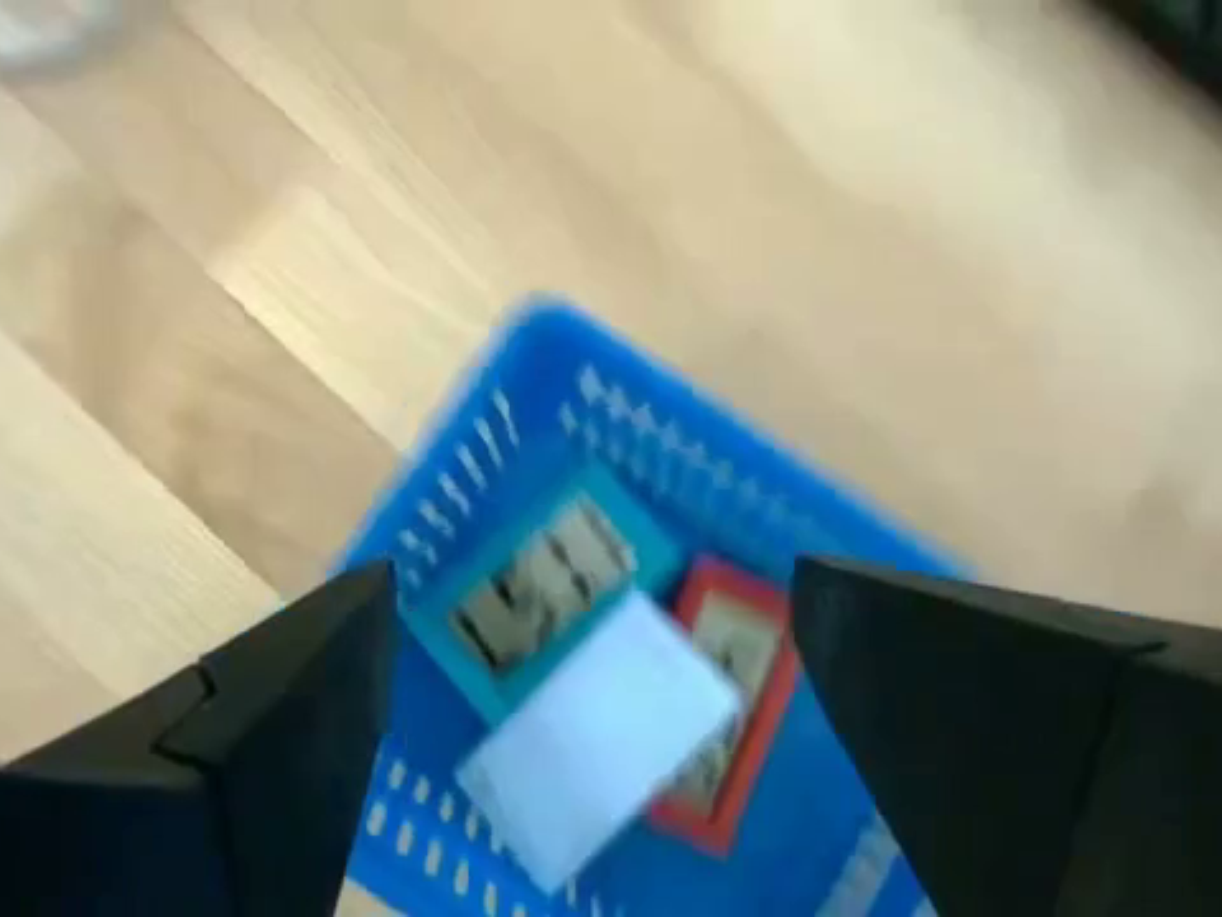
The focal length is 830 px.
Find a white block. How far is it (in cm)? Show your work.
Pixel: (594, 727)
Edges: (500, 839), (694, 644)
Apparent size = sqrt((694 - 500)^2 + (839 - 644)^2) = 275 px
Real size ≈ 6.2 cm
Distance = focal length * real size / apparent size = 830 * 6.2 / 275 = 18.7 cm
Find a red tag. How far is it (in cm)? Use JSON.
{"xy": [749, 760], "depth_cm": 20.1}
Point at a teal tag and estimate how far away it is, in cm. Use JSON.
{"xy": [535, 599], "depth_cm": 20.4}
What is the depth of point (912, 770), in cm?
8.1
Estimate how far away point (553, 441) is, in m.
0.220
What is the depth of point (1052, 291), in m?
0.238
